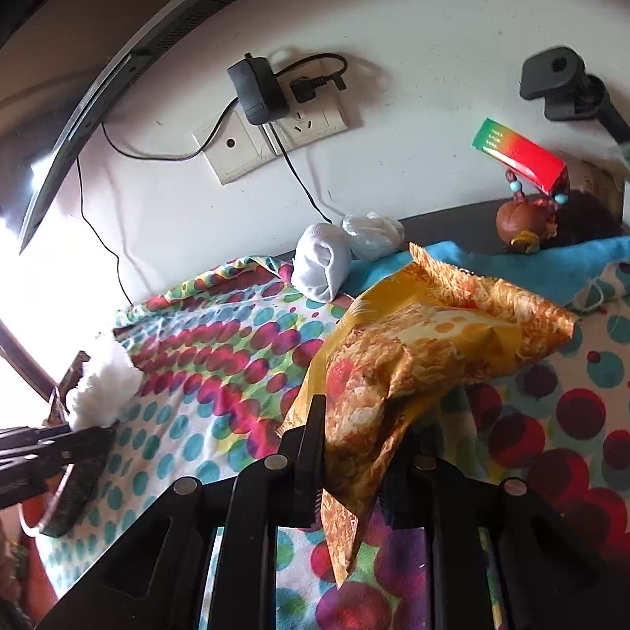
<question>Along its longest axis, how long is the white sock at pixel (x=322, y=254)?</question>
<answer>Approx. 2.6in</answer>
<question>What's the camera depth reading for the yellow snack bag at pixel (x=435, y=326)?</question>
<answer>Approx. 3.5in</answer>
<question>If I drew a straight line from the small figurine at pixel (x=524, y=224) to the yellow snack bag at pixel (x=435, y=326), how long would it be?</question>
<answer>Approx. 6.3in</answer>
